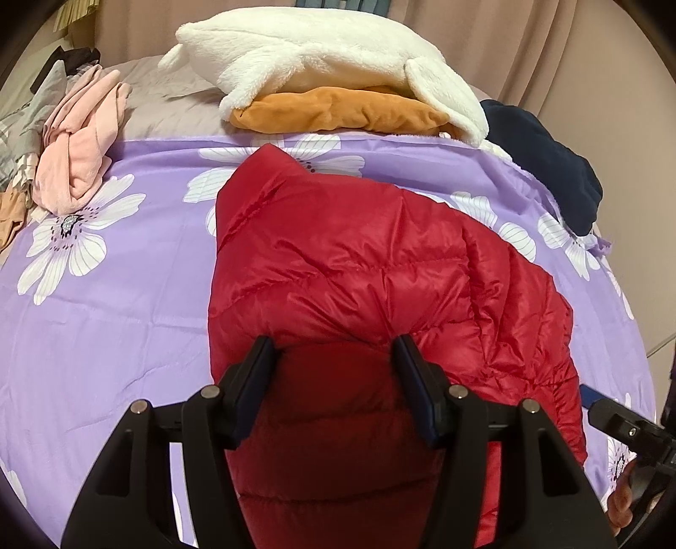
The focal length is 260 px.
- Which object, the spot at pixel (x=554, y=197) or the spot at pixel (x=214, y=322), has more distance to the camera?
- The spot at pixel (x=554, y=197).
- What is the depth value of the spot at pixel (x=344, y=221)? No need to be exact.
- 13 cm.
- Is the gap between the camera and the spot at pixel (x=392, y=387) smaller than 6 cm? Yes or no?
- No.
